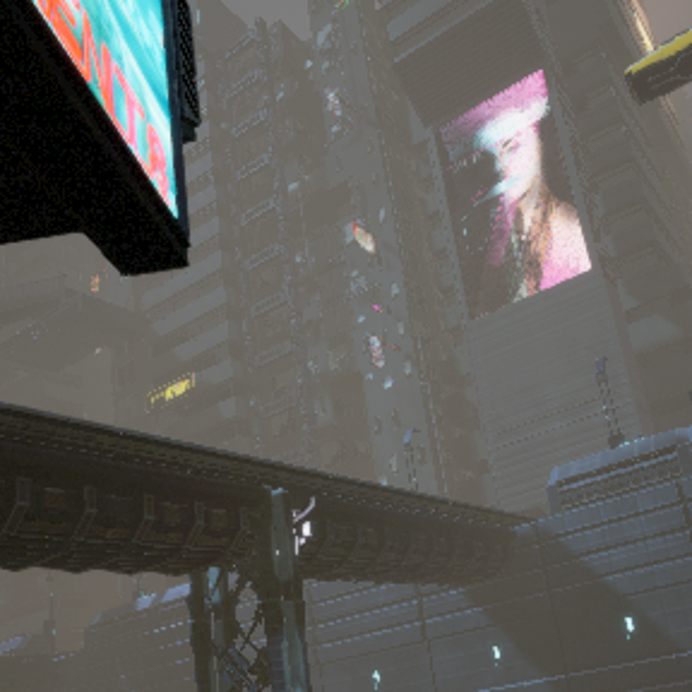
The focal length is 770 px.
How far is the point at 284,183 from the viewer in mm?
62066

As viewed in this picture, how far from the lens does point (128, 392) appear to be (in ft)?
221

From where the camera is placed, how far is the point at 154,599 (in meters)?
43.4

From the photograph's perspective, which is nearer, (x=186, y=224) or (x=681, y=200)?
(x=186, y=224)

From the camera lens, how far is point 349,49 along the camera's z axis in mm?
63731

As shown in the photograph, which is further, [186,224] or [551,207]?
[551,207]

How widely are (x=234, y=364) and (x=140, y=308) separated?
1612cm

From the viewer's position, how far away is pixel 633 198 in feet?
151

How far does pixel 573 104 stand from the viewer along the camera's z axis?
51.4 metres

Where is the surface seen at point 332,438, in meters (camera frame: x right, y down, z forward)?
(-0.75, 6.83, 56.07)

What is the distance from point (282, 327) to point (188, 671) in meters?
27.8

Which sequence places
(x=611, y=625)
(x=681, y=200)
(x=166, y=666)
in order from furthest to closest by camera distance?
(x=681, y=200)
(x=166, y=666)
(x=611, y=625)

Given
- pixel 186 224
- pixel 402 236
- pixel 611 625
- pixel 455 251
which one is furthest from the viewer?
pixel 402 236

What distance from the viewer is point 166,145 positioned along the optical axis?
10.6 ft

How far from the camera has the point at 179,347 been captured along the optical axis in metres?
62.4

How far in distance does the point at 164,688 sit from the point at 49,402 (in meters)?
43.6

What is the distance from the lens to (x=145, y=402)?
6685 cm

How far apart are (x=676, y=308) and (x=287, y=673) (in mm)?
32936

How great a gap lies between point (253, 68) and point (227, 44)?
498 cm

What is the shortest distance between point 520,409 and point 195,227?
33.2m

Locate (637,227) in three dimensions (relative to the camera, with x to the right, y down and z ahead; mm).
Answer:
(17586, -7113, 45295)

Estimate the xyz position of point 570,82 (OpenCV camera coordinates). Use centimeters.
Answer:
(1493, -1702, 5140)

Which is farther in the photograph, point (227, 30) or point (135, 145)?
point (227, 30)
